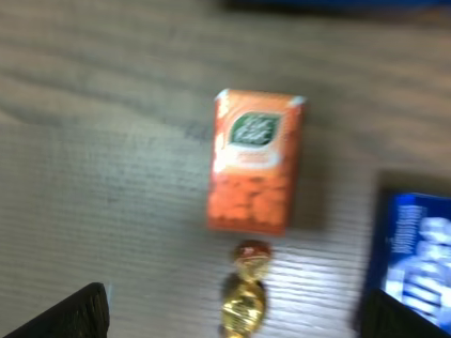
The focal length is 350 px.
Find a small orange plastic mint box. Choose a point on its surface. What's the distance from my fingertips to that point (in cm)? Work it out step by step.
Where the fingertips would meet: at (227, 309), depth: about 9.6 cm
Small orange plastic mint box: at (259, 116), depth: about 15.5 cm
Ahead = object depth - fingertip depth = 15.5 - 9.6 = 5.9 cm
Right of the fingertips: about 1.4 cm
Down from the fingertips: about -6.5 cm
Straight-line distance = sqrt(ahead^2 + right^2 + down^2) = sqrt(5.9^2 + 1.4^2 + (-6.5)^2) = 8.9 cm
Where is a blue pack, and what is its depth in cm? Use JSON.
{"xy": [434, 224], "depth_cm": 15.4}
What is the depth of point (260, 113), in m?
0.155
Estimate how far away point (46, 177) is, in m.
0.182
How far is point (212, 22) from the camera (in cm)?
17.0
